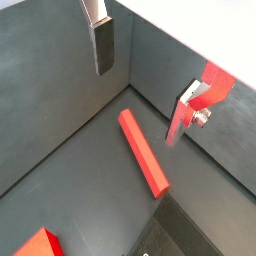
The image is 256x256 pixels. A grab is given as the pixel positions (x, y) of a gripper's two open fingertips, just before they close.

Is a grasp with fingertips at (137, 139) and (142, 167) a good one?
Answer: No

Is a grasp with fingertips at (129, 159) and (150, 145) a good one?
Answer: Yes

